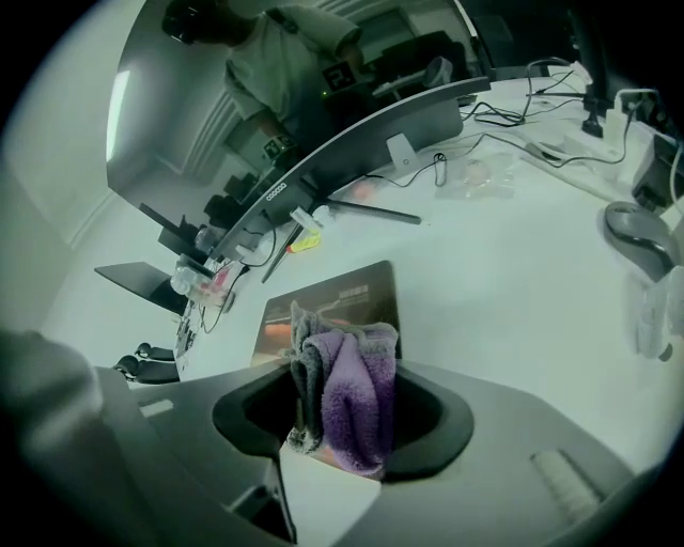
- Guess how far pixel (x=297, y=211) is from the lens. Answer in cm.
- 26.7 centimetres.
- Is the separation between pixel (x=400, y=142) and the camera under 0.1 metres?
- Nope.
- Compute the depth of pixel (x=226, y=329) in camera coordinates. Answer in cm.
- 37.1 centimetres.
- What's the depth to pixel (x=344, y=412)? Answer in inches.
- 2.4 inches.
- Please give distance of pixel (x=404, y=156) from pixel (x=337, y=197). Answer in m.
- 0.147 metres.
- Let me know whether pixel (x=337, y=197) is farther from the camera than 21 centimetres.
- Yep.
